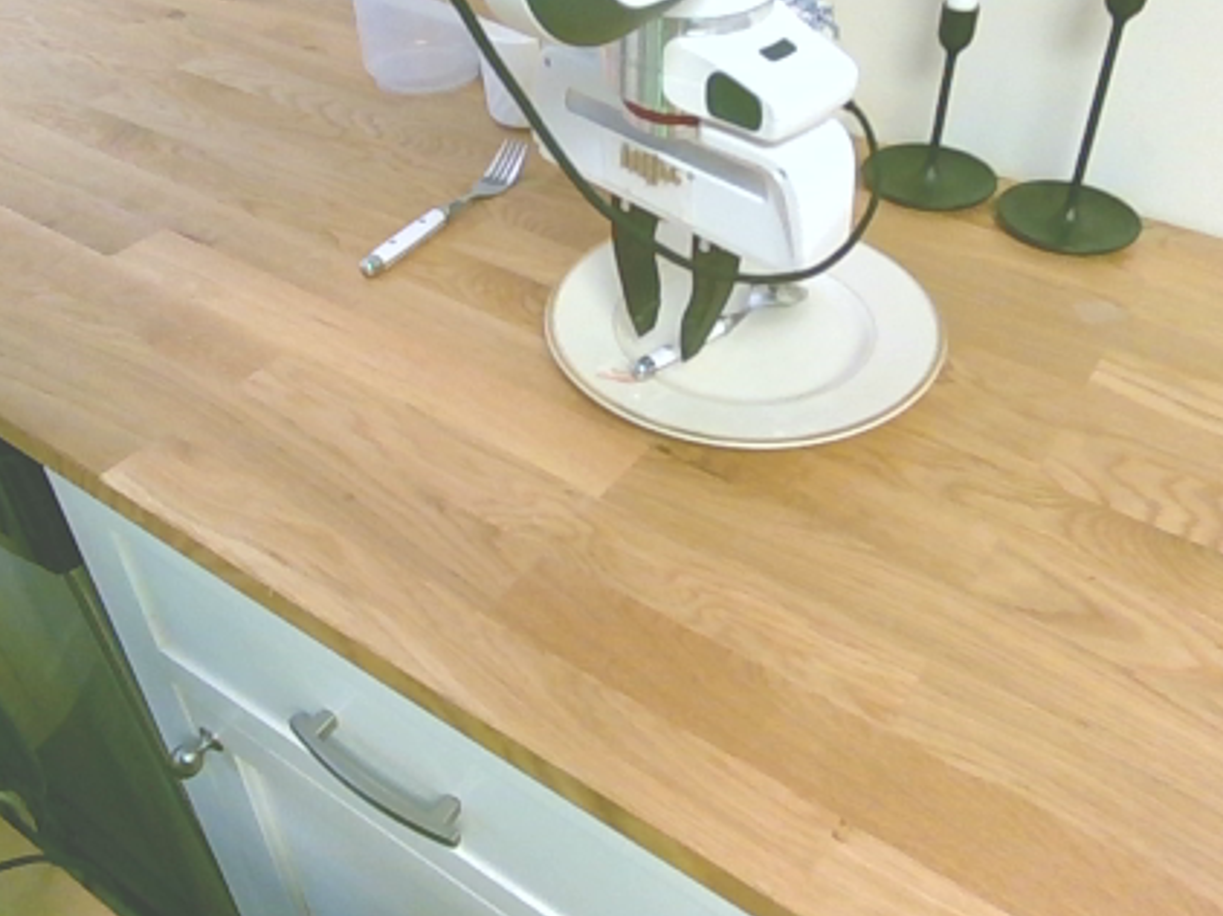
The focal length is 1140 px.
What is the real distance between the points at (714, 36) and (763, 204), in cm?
8.4
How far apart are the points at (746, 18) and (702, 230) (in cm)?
11.5
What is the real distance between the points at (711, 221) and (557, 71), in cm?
12.1
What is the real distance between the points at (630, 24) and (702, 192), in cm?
14.1
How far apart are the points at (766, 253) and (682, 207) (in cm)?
5.6
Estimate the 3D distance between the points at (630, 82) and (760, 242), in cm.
10.1
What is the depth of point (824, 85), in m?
0.52
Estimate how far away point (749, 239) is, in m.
0.57
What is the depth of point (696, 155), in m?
0.57
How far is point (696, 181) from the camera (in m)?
0.58
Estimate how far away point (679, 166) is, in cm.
58.4
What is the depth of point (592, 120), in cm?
61.5
